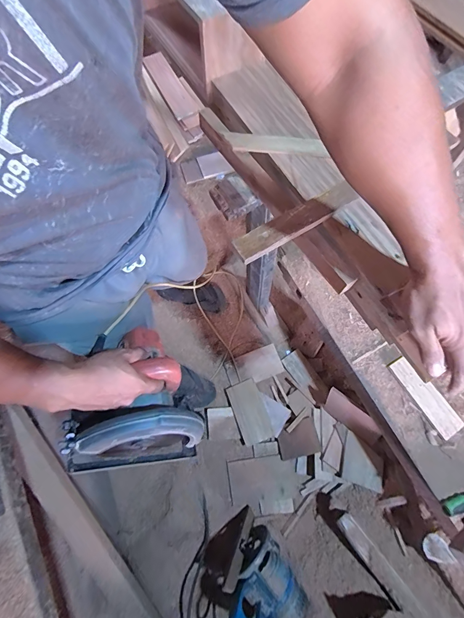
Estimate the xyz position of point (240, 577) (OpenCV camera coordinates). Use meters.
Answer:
(0.020, 0.668, 0.864)

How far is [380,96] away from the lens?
0.780 feet

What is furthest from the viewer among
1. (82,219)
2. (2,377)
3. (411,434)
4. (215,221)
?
(215,221)

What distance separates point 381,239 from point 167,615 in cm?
105.0

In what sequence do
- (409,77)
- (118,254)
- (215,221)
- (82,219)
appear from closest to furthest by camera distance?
(409,77) < (82,219) < (118,254) < (215,221)

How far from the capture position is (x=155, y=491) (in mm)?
1083

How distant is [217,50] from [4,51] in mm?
512

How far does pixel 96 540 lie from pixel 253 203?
802 mm

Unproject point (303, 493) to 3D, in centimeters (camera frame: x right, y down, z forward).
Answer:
(22.6, 57.9, 107.9)

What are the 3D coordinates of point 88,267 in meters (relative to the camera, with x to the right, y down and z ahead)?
(-0.168, -0.050, 0.375)

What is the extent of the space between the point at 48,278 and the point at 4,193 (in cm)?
17.1

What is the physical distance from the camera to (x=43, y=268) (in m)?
0.352

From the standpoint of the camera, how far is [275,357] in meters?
1.250

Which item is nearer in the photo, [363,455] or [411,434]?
[411,434]

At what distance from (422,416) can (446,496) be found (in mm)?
173

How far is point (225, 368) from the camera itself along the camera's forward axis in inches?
49.28

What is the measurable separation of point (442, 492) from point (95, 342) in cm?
85.1

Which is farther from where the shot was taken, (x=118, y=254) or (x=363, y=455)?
(x=363, y=455)

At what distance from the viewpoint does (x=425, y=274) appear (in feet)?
1.160

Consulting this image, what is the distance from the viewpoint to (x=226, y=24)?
509 millimetres

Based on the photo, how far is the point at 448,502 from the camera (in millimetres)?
781

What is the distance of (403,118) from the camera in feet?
0.809

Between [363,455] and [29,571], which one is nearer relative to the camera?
[29,571]
